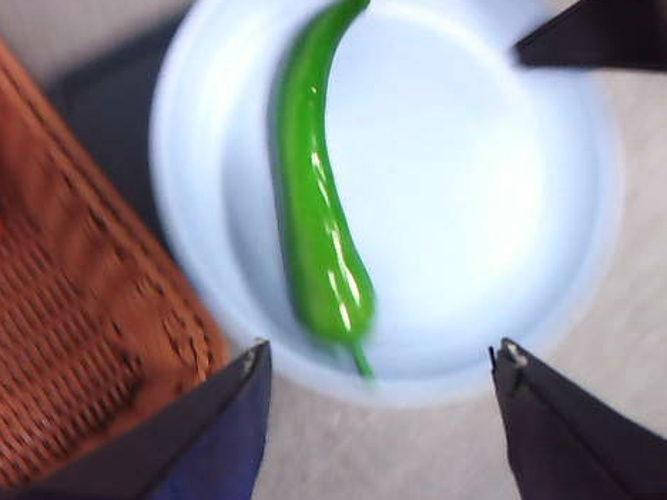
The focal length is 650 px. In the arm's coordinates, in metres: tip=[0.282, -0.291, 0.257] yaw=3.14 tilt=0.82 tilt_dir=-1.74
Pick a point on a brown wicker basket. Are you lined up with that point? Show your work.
Brown wicker basket: pixel (63, 329)
Where the gripper would land if lowered straight down: (308, 485)
Gap right in the image: about -0.127 m
Gap up in the image: about 0.071 m
Image right, in the arm's axes = (cos(yaw), sin(yaw)) = (cos(3.14), sin(3.14)) = (-1.000, 0.002)
Image up, in the arm's axes = (-sin(yaw), cos(yaw)) = (-0.002, -1.000)
Move = gap right * image right + gap up * image up = -0.127 * (-1.000, 0.002) + 0.071 * (-0.002, -1.000) = (0.127, -0.071) m
Target = tip + move = (0.282, -0.291) + (0.127, -0.071) = (0.409, -0.362) m
Distance to move = sqrt(0.127^2 + (-0.071)^2) = 0.145 m
Lined up (within 0.02 m)? 0.145 >= 0.02, so no
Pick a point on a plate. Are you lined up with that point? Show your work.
Plate: pixel (478, 170)
Where the gripper would land if lowered straight down: (308, 485)
Gap right in the image: about 0.089 m
Gap up in the image: about 0.169 m
Image right, in the arm's axes = (cos(yaw), sin(yaw)) = (cos(3.14), sin(3.14)) = (-1.000, 0.002)
Image up, in the arm's axes = (-sin(yaw), cos(yaw)) = (-0.002, -1.000)
Move = gap right * image right + gap up * image up = 0.089 * (-1.000, 0.002) + 0.169 * (-0.002, -1.000) = (-0.089, -0.169) m
Target = tip + move = (0.282, -0.291) + (-0.089, -0.169) = (0.193, -0.460) m
Distance to move = sqrt((-0.089)^2 + (-0.169)^2) = 0.191 m
Lined up (within 0.02 m)? 0.191 >= 0.02, so no
